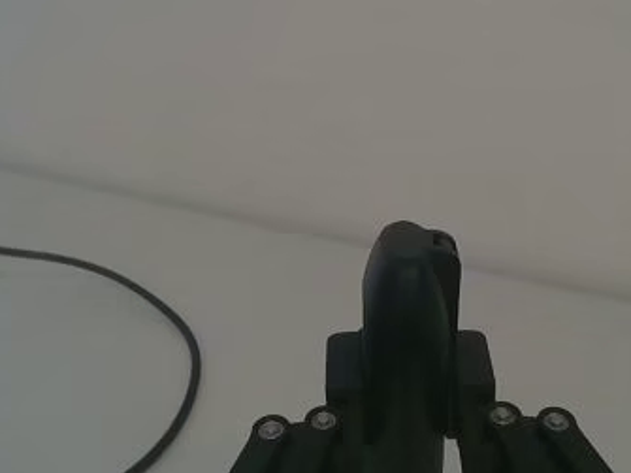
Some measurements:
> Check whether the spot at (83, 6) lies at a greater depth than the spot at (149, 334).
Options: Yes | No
Yes
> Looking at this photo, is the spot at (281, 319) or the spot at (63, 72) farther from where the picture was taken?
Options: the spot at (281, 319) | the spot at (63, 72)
the spot at (63, 72)
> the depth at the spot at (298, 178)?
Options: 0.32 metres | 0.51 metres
0.51 metres
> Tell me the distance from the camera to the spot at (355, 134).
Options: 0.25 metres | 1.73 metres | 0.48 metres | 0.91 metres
0.48 metres
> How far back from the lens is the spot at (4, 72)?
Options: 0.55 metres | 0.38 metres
0.55 metres
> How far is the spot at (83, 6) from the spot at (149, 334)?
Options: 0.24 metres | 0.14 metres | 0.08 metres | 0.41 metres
0.24 metres
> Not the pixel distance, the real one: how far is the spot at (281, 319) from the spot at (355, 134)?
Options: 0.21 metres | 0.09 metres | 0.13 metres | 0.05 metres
0.13 metres
